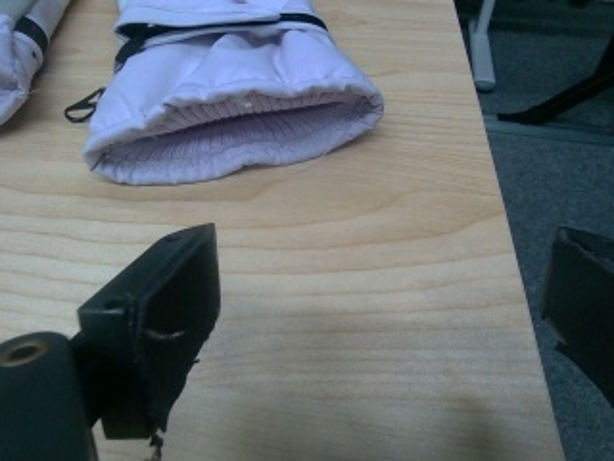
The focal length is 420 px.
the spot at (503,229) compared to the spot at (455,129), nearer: The spot at (503,229).
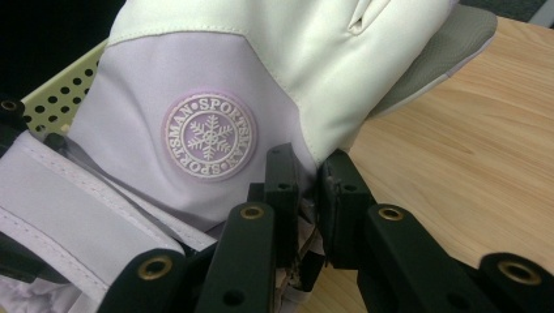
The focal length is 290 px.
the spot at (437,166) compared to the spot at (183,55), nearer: The spot at (183,55).
